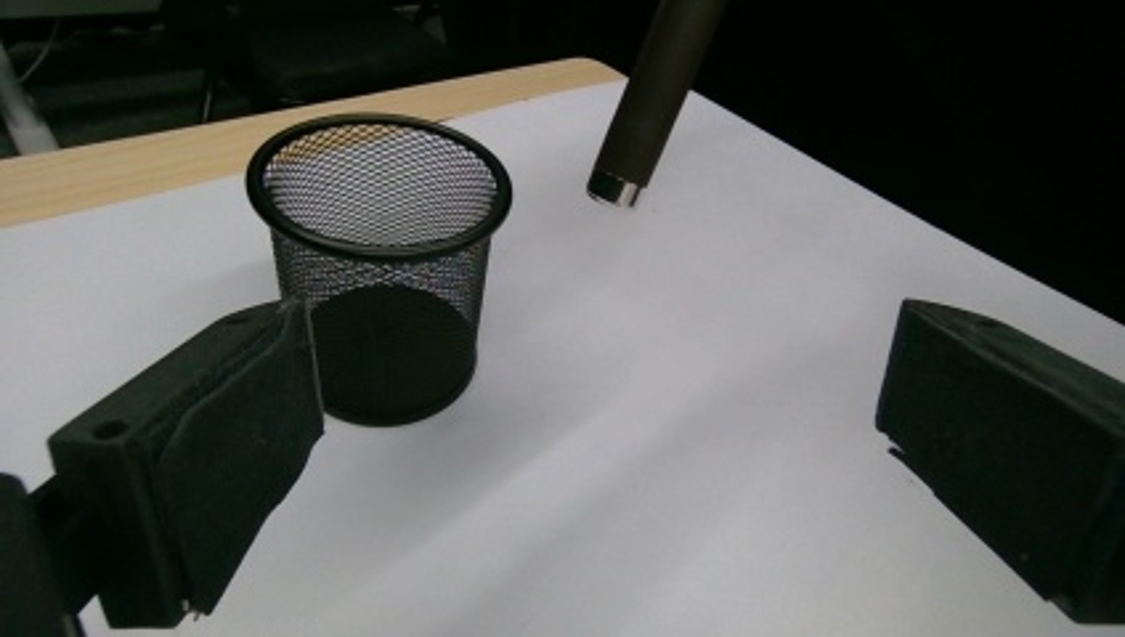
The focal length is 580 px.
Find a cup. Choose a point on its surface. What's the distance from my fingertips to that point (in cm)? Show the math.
Where the fingertips would meet: pixel (614, 329), depth: about 11.2 cm
Cup: pixel (378, 189), depth: about 24.0 cm
Forward = object depth - fingertip depth = 24.0 - 11.2 = 12.8 cm
Right of the fingertips: about -8.7 cm
Down from the fingertips: about -5.6 cm
Distance = sqrt(forward^2 + right^2 + down^2) = sqrt(12.8^2 + (-8.7)^2 + (-5.6)^2) = 16.5 cm
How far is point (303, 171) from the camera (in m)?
0.22
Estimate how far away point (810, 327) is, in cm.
35.1
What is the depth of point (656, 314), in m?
0.33
